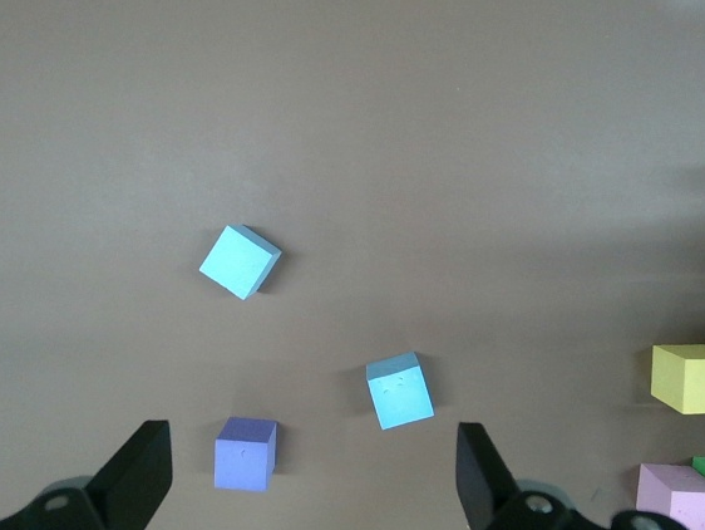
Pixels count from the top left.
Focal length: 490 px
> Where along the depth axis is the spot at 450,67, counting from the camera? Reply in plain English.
Roughly 0.557 m from the viewpoint.
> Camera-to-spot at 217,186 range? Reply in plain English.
0.577 m.
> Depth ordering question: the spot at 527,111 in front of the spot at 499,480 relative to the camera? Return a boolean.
false
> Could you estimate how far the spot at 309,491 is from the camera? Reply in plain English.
I'd say 0.614 m.
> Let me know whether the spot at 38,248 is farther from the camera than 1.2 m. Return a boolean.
false
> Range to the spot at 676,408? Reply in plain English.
The depth is 0.540 m.
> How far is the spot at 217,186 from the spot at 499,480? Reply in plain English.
0.521 m
